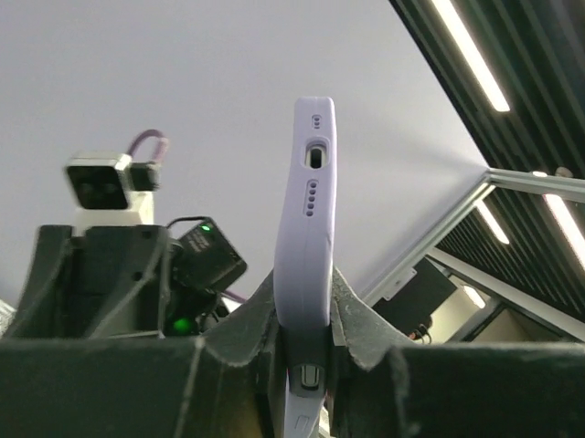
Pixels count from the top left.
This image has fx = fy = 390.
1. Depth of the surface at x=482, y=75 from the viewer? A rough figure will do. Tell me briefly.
Looking through the camera, the surface at x=482, y=75 is about 2.4m away.
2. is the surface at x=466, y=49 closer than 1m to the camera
no
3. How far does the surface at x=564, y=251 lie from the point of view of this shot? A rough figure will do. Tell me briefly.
Relative to the camera, the surface at x=564, y=251 sits at a depth of 3.3m.
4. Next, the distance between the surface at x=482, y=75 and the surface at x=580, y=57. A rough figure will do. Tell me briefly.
Measured in 3D, the distance from the surface at x=482, y=75 to the surface at x=580, y=57 is 0.7m.
